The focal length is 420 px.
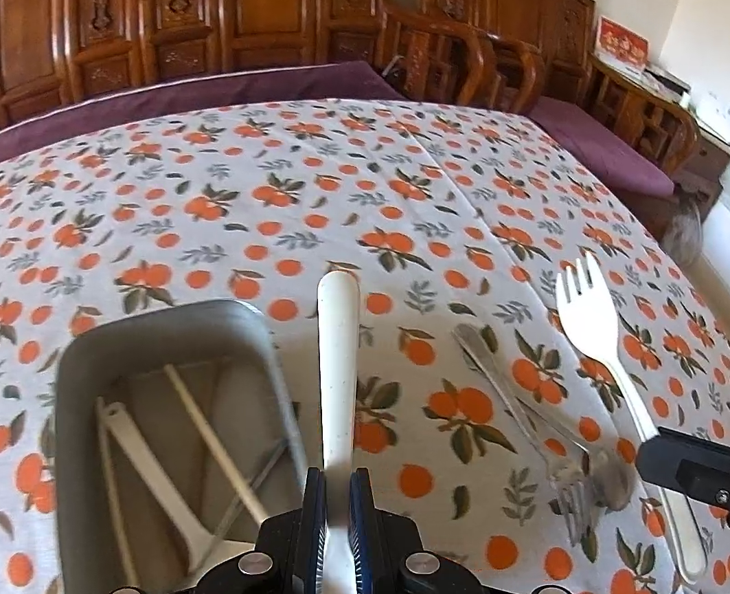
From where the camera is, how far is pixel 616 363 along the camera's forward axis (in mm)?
137

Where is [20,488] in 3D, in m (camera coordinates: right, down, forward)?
(-0.215, 0.108, 0.177)

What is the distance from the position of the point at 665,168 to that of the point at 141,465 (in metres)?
1.53

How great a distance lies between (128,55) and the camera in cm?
91.7

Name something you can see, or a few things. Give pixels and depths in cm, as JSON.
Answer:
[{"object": "metal spoon", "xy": [610, 476], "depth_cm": 24.1}, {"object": "grey metal tray", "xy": [78, 403], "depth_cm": 19.7}, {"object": "orange-print tablecloth", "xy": [270, 197], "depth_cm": 40.1}, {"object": "cream plastic spoon", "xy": [337, 383], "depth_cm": 12.9}, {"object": "white ladle", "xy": [154, 465], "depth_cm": 18.6}, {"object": "metal fork", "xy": [569, 489], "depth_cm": 22.4}]

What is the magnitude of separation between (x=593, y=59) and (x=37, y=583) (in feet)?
6.20

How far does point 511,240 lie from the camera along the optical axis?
1.344ft

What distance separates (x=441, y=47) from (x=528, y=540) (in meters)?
0.95

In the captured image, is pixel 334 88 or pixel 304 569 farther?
pixel 334 88

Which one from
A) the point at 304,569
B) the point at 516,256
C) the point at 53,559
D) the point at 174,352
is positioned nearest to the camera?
the point at 304,569

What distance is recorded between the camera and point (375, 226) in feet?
1.27

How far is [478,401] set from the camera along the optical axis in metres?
0.27

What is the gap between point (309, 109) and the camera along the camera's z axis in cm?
57.6

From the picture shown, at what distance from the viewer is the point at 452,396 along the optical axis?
0.27 meters

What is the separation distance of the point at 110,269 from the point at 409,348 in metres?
0.25

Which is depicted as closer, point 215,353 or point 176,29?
point 215,353

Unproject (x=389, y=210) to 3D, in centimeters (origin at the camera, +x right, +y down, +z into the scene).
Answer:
(2.5, -8.6, 41.0)

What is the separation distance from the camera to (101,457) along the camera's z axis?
20.1cm
